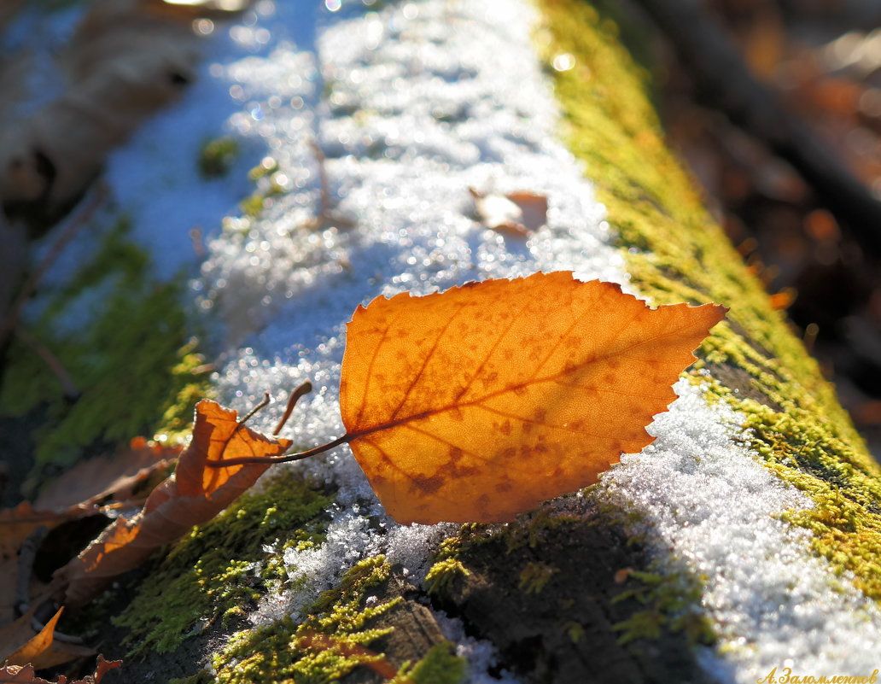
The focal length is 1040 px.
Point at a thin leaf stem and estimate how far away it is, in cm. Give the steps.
Location: (281, 458)
Opposite edges: (207, 466), (353, 438)
Size in the image = √((353 − 207)² + (466 − 438)²) = 149 px
Real size ≈ 2.1 cm
Depth = focal length × real size / size in the image = 1040 × 2.1 / 149 = 14.7 cm
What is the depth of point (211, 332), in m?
0.20
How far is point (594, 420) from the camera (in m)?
0.14
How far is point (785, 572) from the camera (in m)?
0.13
